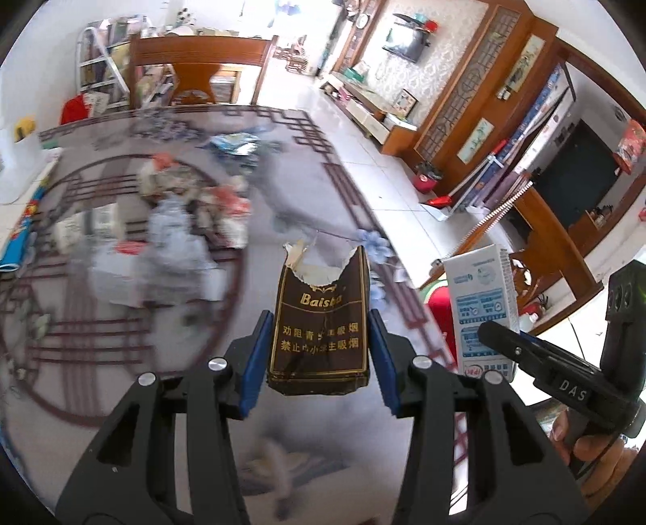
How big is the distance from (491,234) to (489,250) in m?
2.764

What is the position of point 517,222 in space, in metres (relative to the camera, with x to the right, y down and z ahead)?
(2.739, -0.430, 2.647)

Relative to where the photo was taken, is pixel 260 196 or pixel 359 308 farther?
pixel 260 196

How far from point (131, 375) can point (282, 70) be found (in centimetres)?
507.1

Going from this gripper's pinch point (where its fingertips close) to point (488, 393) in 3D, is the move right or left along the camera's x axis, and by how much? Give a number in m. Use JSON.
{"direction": "right", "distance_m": 0.051}

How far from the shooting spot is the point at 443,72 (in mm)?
1868

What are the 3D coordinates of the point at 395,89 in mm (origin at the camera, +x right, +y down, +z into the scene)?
(927, -2040, 2520)

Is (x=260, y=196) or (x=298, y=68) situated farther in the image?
(x=298, y=68)

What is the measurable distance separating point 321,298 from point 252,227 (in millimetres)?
228

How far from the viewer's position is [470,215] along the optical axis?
2.336 meters

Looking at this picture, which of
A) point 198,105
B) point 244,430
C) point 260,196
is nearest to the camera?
point 244,430

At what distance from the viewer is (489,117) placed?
157.8cm

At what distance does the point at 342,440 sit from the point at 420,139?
2.723m

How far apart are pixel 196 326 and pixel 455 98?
2.634m

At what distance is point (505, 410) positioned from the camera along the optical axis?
0.047 metres

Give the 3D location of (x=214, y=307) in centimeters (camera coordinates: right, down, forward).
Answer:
(-11.2, 5.7, 24.2)

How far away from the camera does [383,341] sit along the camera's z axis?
90 mm

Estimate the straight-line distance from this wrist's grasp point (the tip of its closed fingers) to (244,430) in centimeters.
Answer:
15.3

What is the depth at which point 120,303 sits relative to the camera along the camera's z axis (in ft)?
0.581

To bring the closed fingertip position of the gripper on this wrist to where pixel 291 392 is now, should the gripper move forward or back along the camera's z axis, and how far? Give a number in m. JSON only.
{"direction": "back", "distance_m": 0.030}

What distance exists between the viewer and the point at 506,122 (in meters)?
1.445

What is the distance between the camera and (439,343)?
304mm

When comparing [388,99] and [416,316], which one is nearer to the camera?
[416,316]

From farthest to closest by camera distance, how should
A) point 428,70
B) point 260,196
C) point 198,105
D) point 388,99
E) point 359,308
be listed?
point 388,99 → point 428,70 → point 198,105 → point 260,196 → point 359,308

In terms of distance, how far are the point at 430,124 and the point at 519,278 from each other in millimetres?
2209

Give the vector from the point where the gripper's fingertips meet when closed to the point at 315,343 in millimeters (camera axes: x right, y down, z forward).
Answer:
(-2, 7, -20)

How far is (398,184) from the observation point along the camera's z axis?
212.9cm
